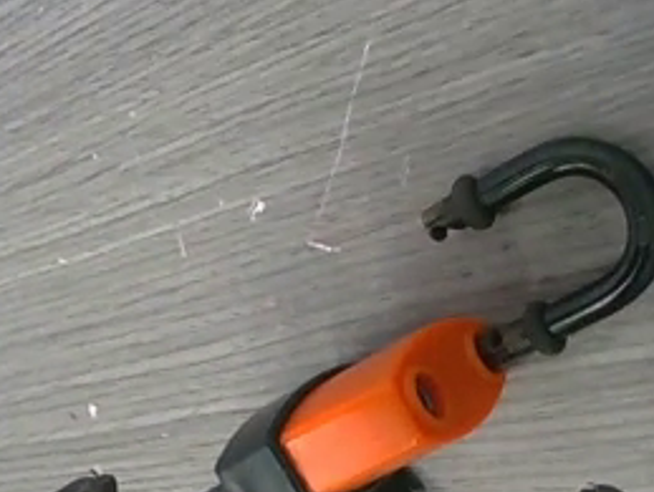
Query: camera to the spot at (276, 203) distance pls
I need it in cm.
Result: 21.6 centimeters
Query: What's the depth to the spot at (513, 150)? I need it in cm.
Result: 18.2 centimeters
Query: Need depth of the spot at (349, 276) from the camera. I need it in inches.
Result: 8.2 inches
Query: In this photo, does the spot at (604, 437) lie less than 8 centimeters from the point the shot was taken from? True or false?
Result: false
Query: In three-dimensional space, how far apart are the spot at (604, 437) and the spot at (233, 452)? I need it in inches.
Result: 2.7 inches
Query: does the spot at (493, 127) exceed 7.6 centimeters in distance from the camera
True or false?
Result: true
